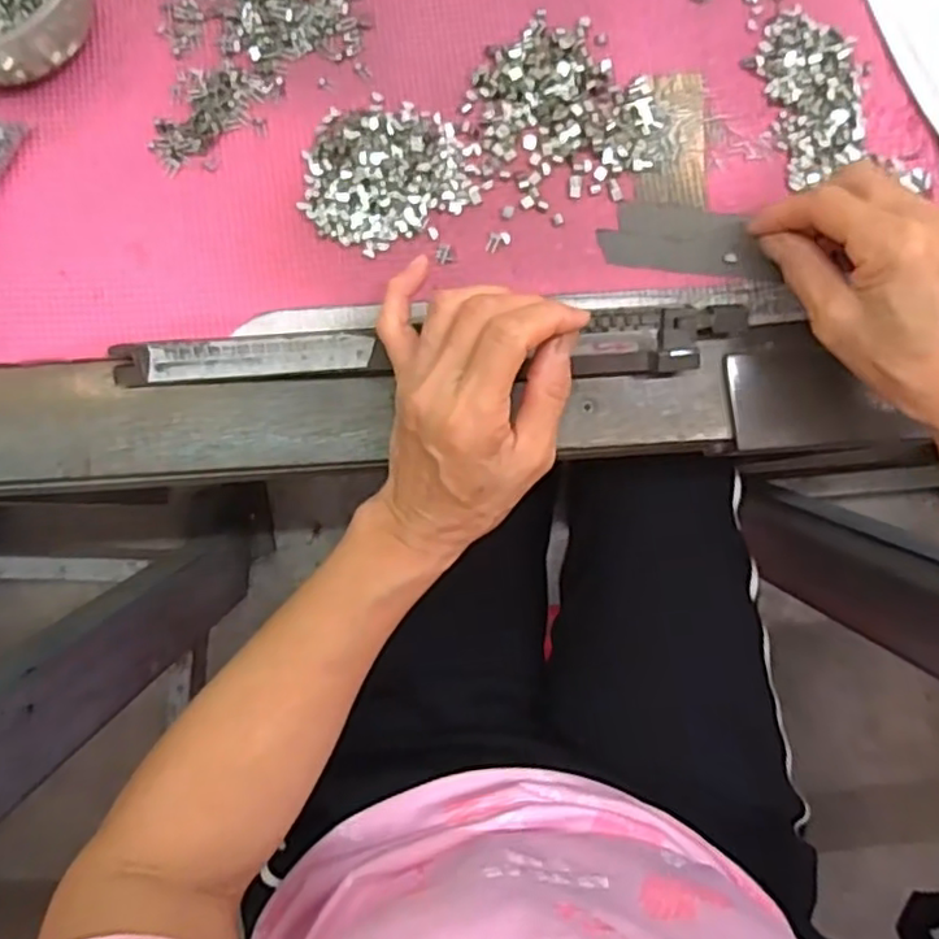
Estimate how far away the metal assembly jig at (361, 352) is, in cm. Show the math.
Edges: (115, 368), (735, 336)
Physical size ≈ 30.9 cm
Size in pixels = √((735 − 115)² + (368 − 336)²) = 621 px
Focal length ≈ 770 px
Distance = focal length × physical size / size in pixels = 770 × 30.9 / 621 = 38.3 cm
